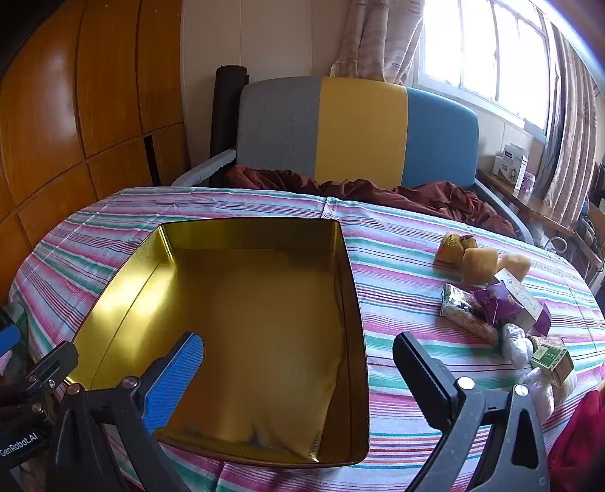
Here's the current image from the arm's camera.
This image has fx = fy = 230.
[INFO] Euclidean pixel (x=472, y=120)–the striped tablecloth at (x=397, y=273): 39 in
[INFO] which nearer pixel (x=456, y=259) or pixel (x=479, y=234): pixel (x=456, y=259)
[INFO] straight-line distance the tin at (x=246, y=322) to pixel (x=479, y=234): 20 in
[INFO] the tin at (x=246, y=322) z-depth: 10 in
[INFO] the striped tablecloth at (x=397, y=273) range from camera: 12 in
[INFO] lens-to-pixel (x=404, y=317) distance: 10 in
